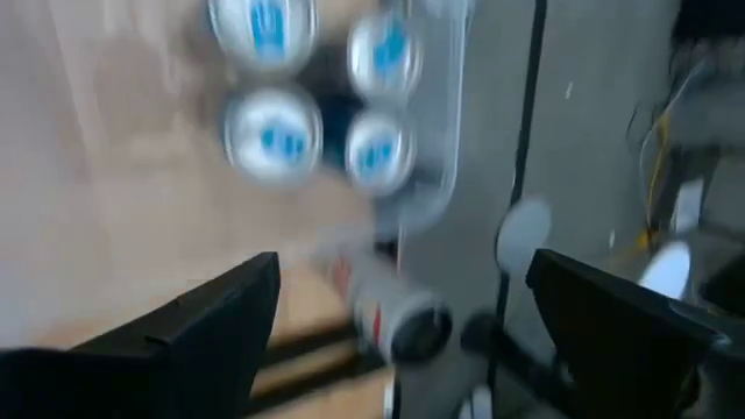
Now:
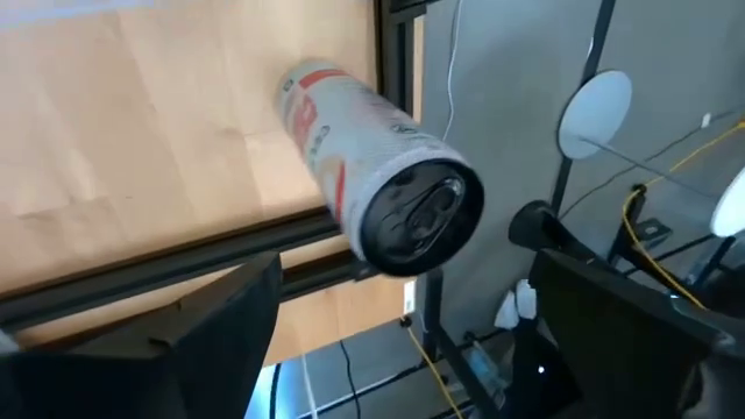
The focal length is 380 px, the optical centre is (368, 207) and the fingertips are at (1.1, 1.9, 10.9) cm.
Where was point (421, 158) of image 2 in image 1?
[421, 305]
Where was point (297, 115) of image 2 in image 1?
[335, 272]
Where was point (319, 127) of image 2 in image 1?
[356, 281]
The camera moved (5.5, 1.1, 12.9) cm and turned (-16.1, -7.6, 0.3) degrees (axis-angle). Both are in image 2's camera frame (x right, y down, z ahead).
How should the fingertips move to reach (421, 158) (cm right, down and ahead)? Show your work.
In image 1: (421, 305)
Lens distortion: small
Without the rotation = (421, 305) rotated by (16.1, 7.6, -0.3) degrees = (472, 197)
Disparity in x = 472 - 421 = 51 px
Pixels from centre = 472 - 368 = 104 px
Depth = (focal length * move right - pixels from centre * move ahead) / disparity = (380 * 5.5 - 104 * 12.9) / 51 = (2090 - 1341.6) / 51 = 748.4 / 51 = 14.7 cm
Right of the camera = (x - centre x) * depth / focal length = (421 - 368) * 14.7 / 380 = 2.1 cm
Down from the camera = (y - centre y) * depth / focal length = (158 - 207) * 14.7 / 380 = -1.9 cm
From the fingertips = (right, down, depth) - fingertips = (2.1, -1.9, 14.7) - (1.1, 1.9, 10.9) = (1.0, -3.8, 3.8) cm
Between the fingers? no
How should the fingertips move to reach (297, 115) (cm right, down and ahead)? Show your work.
In image 1: (335, 272)
Lens distortion: small
Without the rotation = (335, 272) rotated by (16.1, 7.6, -0.3) degrees = (386, 164)
Disparity in x = 386 - 297 = 89 px
Pixels from centre = 386 - 368 = 18 px
Depth = (focal length * move right - pixels from centre * move ahead) / disparity = (380 * 5.5 - 18 * 12.9) / 89 = (2090 - 232.2) / 89 = 1857.8 / 89 = 20.9 cm
Right of the camera = (x - centre x) * depth / focal length = (297 - 368) * 20.9 / 380 = -3.9 cm
Down from the camera = (y - centre y) * depth / focal length = (115 - 207) * 20.9 / 380 = -5.1 cm
From the fingertips = (right, down, depth) - fingertips = (-3.9, -5.1, 20.9) - (1.1, 1.9, 10.9) = (-5.0, -7.0, 10.0) cm
Between the fingers? no
